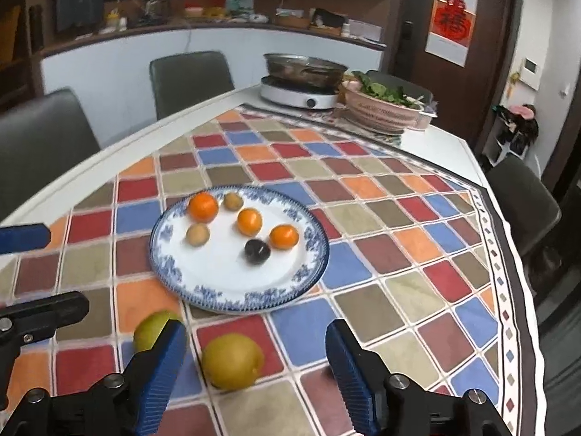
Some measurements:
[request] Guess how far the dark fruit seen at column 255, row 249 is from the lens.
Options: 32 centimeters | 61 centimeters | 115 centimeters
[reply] 32 centimeters
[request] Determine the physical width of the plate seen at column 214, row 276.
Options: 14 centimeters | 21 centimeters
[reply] 21 centimeters
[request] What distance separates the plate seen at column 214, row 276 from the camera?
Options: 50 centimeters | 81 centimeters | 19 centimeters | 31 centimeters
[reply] 31 centimeters
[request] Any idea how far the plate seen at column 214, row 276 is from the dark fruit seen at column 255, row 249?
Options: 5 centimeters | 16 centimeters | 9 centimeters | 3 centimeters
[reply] 5 centimeters
